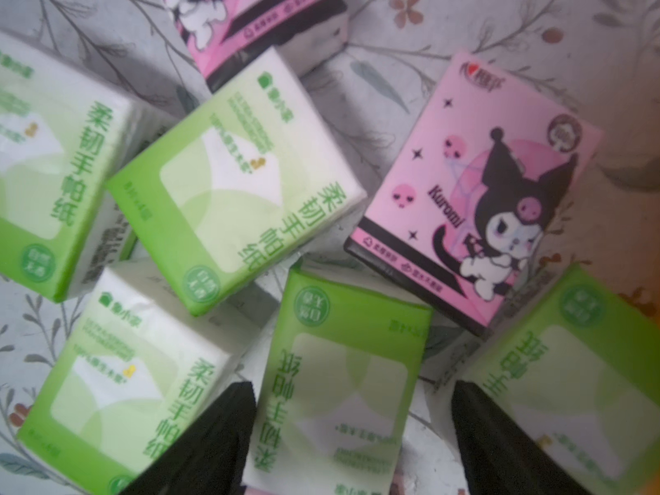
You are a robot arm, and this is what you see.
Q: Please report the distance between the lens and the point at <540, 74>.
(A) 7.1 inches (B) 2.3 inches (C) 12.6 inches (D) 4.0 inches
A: (D) 4.0 inches
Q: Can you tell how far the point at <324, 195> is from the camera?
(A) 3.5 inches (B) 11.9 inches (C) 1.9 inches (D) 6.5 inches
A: (A) 3.5 inches
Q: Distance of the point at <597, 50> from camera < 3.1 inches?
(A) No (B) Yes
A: (A) No
